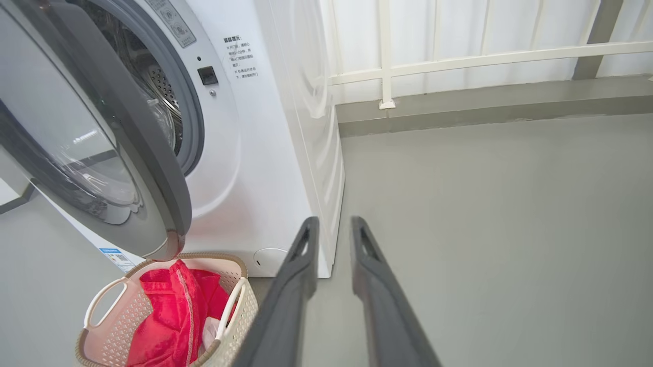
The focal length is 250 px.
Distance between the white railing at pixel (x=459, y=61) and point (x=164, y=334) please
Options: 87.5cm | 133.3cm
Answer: 133.3cm
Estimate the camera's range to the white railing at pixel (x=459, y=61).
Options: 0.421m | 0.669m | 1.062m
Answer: 1.062m
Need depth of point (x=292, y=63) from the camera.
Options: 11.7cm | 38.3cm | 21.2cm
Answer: 38.3cm
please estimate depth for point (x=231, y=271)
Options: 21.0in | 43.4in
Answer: 21.0in
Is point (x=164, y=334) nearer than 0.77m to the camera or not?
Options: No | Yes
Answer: Yes
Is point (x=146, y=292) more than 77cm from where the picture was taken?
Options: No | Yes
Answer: No
